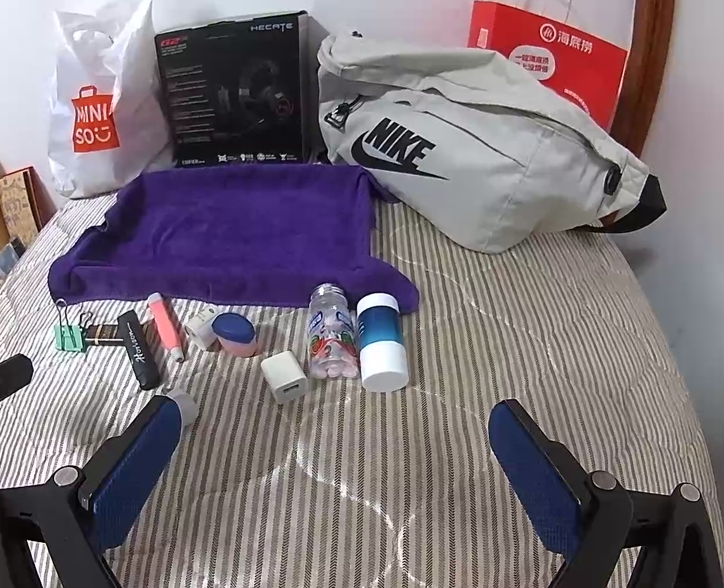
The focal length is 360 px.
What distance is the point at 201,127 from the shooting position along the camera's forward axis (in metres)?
0.463

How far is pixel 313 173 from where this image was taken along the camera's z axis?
45.1 cm

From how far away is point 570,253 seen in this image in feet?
1.366

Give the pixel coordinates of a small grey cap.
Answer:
[183,405]

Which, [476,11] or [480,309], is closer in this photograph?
[480,309]

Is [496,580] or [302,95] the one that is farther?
[302,95]

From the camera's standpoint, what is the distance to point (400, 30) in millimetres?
429

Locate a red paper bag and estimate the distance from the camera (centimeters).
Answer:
(546, 55), 36.4 centimeters

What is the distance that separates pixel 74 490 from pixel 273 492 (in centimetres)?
18.7

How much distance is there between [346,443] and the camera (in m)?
0.246

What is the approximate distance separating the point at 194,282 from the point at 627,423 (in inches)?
16.98

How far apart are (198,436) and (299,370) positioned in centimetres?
9.5

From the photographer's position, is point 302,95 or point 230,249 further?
point 302,95

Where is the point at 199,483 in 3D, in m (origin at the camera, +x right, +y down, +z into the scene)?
(-0.114, 0.136, 0.213)

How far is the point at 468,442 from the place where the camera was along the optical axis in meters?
0.250

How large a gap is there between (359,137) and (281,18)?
0.642 ft

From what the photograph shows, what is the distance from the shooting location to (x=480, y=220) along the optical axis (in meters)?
0.366

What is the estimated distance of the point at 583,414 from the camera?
0.264 meters

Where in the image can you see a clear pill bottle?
(332, 333)

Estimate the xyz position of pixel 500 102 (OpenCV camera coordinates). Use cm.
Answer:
(14.1, -18.9, 30.6)

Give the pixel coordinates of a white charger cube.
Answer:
[286, 377]

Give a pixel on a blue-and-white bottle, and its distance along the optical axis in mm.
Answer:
[380, 341], 271 mm
